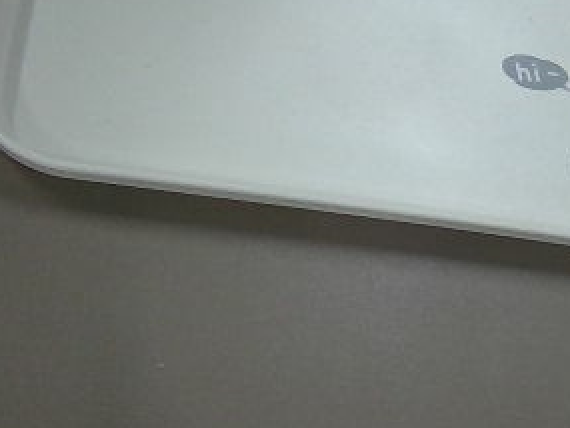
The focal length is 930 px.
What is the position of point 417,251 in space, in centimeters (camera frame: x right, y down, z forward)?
(4.6, 1.3, 32.0)

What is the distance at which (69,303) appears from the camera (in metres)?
0.287

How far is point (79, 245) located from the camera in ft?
0.971

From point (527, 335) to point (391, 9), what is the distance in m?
0.138

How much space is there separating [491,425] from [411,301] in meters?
0.049

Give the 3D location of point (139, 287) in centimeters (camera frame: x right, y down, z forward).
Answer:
(-4.5, 2.3, 29.4)

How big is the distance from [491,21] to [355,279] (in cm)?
13.2

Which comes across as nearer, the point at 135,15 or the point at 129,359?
the point at 129,359

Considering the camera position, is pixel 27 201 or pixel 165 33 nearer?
pixel 27 201

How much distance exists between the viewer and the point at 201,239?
30.6cm

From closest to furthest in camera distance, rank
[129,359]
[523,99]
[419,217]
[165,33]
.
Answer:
[129,359]
[419,217]
[165,33]
[523,99]

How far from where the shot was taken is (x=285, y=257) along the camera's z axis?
0.309 m

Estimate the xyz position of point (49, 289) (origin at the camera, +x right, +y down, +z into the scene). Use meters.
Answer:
(-0.071, 0.023, 0.288)

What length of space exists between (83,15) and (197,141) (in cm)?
6.1

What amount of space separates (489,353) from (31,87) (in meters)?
0.175

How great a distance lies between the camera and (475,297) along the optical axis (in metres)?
0.317

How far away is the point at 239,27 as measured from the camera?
0.345 meters

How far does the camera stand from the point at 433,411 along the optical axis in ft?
0.966

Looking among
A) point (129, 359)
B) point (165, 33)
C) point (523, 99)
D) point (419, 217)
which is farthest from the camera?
point (523, 99)

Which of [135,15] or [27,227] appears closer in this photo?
[27,227]

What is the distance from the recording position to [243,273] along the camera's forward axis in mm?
303

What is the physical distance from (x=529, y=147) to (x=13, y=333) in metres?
0.195

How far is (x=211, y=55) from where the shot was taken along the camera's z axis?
0.337m
